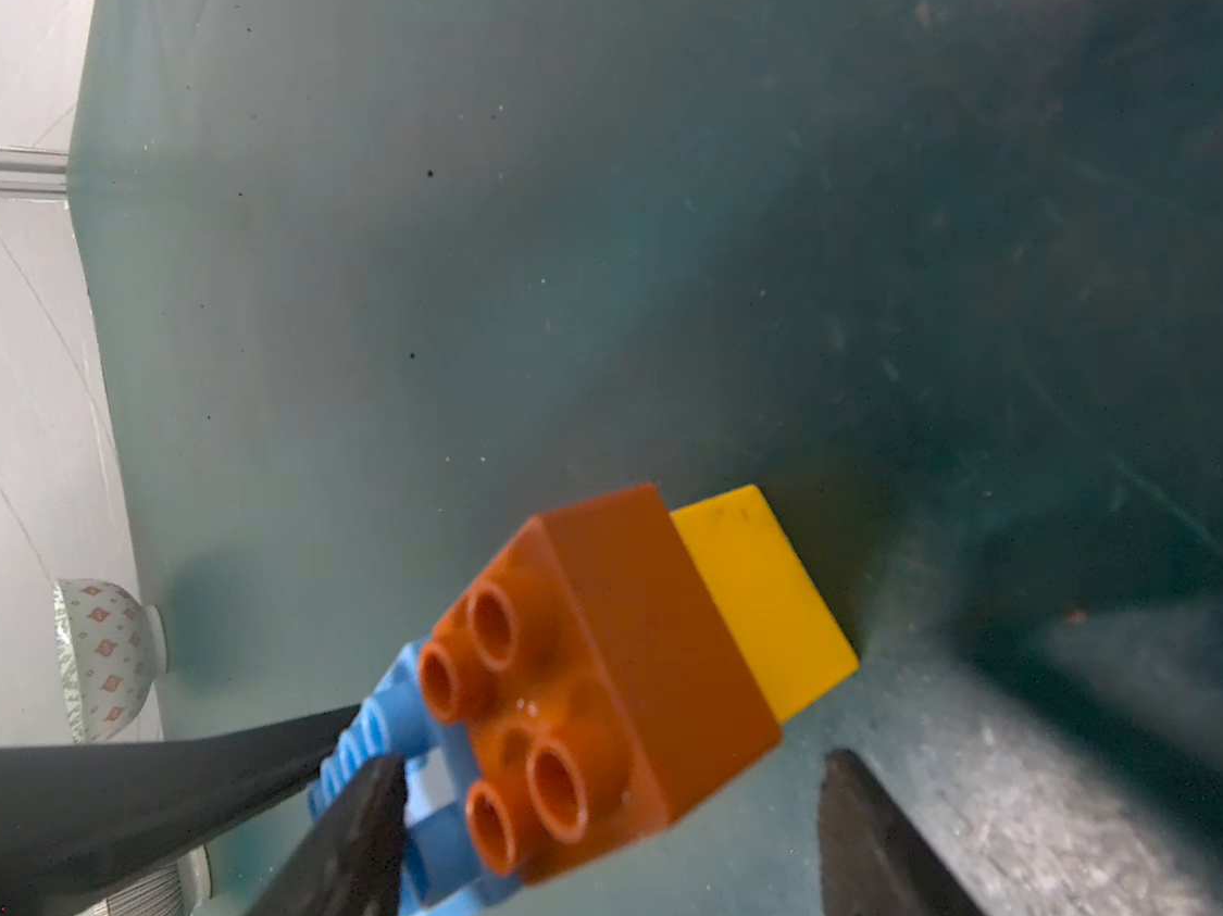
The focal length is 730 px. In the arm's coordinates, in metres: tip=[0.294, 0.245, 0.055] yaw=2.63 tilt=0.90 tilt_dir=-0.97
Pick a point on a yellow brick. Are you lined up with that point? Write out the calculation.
Yellow brick: pixel (763, 602)
Spot straight below the gripper: (591, 803)
Error right in the picture ≈ 0.001 m
Error up in the picture ≈ 0.017 m
Picture right, in the arm's axes = (cos(yaw), sin(yaw)) = (cos(2.63), sin(2.63)) = (-0.872, 0.490)
Picture up, in the arm's axes = (-sin(yaw), cos(yaw)) = (-0.490, -0.872)
Move = error right × picture right + error up × picture up = 0.001 × (-0.872, 0.490) + 0.017 × (-0.490, -0.872) = (-0.009, -0.014) m
Goal = tip + move = (0.294, 0.245) + (-0.009, -0.014) = (0.285, 0.231) m
Length of the move = √((-0.009)² + (-0.014)²) = 0.017 m
Lined up (within 0.02 m)? 0.017 < 0.02, so yes
